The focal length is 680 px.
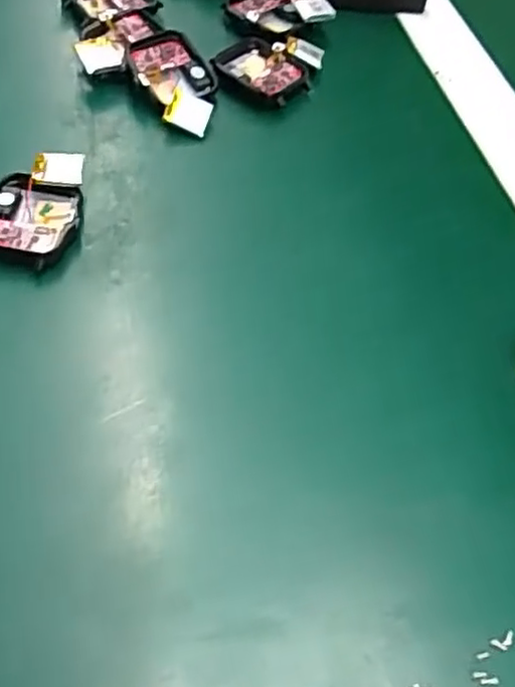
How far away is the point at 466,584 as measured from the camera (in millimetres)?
227

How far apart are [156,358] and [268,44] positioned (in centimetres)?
19.4

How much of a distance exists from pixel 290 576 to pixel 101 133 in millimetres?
213

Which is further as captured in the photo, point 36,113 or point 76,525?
point 36,113

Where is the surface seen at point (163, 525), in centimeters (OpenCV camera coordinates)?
(-3.1, 5.8, 22.1)

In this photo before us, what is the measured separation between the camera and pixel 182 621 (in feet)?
0.683

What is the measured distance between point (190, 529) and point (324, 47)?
10.74 inches

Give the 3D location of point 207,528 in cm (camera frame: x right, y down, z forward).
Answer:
(-1.7, 5.9, 22.3)

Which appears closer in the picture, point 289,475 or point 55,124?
point 289,475

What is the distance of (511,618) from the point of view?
22.3 centimetres

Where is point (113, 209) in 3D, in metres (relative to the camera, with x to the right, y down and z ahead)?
(-0.063, -0.058, 0.287)

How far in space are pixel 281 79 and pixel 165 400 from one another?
0.191 metres

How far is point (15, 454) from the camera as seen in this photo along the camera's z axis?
0.227 meters

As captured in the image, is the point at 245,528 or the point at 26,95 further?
the point at 26,95

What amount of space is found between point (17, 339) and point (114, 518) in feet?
0.262

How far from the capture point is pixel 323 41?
37.0 cm

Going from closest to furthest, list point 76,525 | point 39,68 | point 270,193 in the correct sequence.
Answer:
point 76,525 → point 270,193 → point 39,68

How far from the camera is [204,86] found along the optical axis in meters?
0.330

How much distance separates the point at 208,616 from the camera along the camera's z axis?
0.210 meters

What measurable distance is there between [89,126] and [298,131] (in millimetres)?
102

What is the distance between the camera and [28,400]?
0.781ft

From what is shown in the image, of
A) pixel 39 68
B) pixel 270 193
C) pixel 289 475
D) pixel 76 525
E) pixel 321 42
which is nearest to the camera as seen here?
pixel 76 525

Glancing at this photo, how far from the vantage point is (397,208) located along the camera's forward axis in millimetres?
318
